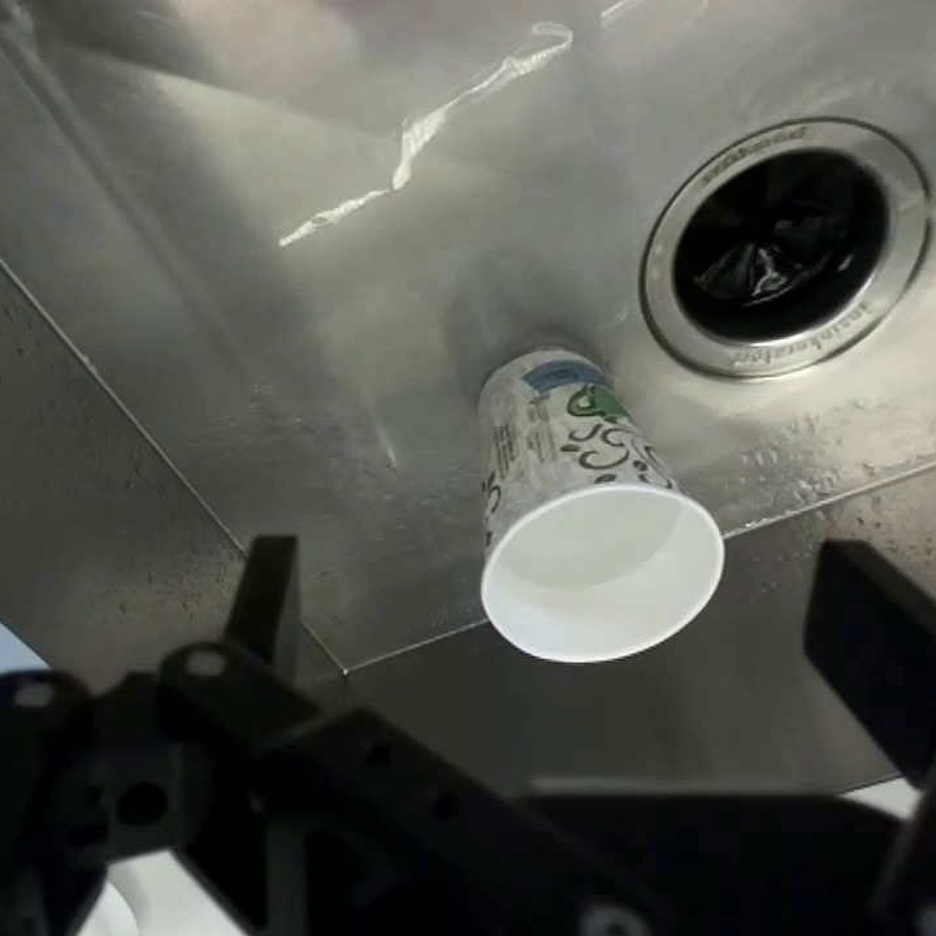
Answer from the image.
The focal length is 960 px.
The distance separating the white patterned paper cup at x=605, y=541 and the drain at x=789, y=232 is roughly 156 millimetres.
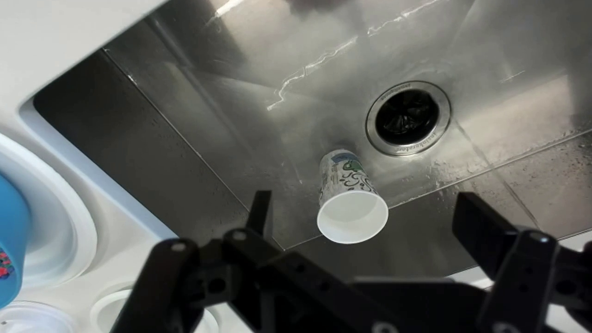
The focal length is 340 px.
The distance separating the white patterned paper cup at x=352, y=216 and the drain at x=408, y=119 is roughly 159 millimetres.
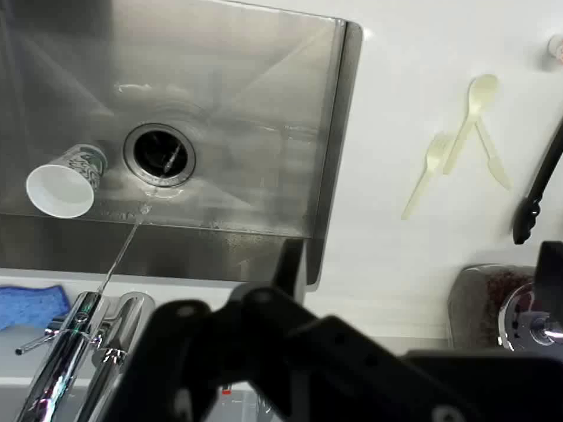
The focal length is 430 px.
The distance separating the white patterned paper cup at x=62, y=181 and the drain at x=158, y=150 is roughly 157 millimetres.
